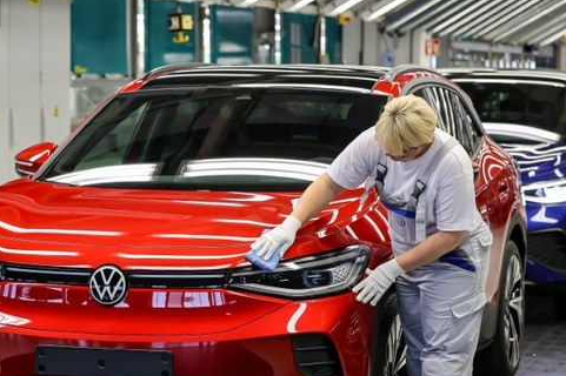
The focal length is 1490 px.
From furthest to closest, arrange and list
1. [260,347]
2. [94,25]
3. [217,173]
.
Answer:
[94,25], [217,173], [260,347]

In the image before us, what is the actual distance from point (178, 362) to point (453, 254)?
1.08 metres

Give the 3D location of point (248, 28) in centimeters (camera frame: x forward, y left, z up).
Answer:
(1560, 36, 167)

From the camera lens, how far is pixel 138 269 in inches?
194

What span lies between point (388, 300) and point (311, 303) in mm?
435

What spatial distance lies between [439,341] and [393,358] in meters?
0.24

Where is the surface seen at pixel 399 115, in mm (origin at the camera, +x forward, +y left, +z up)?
(5074, -397, 247)

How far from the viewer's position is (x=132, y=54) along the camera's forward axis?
13.2 meters

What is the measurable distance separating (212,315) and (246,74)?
180cm

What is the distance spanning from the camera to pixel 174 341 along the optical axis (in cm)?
485

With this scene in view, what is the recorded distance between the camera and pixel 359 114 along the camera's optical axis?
6088mm

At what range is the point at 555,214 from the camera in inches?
362

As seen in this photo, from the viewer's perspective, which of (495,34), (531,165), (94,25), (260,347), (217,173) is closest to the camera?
(260,347)

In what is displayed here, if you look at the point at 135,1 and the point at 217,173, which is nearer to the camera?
the point at 217,173

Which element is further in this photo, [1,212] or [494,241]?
[494,241]

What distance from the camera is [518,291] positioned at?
24.5 feet

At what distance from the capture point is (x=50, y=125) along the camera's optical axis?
11.5 meters

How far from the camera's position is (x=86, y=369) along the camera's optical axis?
4.91 meters

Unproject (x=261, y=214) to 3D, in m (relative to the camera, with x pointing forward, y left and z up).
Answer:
(5.30, 0.08, -0.09)

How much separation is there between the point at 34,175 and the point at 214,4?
8.63m

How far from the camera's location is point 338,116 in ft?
19.9

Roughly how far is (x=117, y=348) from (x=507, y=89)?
19.5 ft

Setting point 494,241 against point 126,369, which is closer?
point 126,369
